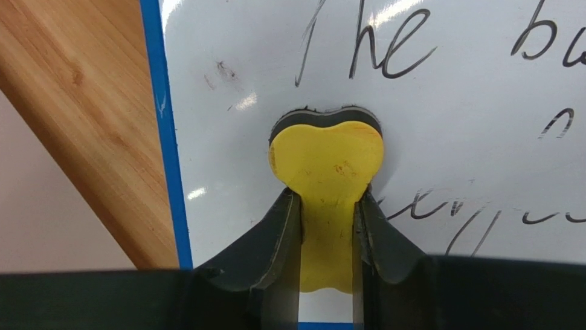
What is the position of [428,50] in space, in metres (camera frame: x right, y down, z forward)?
(0.046, -0.039, 0.129)

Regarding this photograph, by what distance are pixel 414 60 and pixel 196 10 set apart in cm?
7.6

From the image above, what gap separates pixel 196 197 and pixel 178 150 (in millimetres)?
20

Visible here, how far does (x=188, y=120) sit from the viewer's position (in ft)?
0.487

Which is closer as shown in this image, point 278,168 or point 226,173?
point 278,168

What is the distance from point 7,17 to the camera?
0.970 ft

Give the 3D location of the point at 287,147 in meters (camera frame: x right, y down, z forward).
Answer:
(-0.002, -0.006, 0.127)

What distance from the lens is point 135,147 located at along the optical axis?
26.0cm

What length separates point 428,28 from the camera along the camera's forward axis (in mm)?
126

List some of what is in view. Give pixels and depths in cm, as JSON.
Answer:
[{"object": "yellow eraser", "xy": [327, 152], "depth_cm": 12.6}]

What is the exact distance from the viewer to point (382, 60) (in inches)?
5.19

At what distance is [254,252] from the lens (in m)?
0.090

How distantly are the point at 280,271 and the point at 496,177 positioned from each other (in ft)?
0.338

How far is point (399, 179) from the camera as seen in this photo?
15.0 centimetres

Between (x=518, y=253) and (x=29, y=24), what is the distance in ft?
1.130

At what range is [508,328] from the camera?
0.030 metres

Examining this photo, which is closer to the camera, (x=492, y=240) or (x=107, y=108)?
(x=492, y=240)

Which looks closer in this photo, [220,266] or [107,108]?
[220,266]
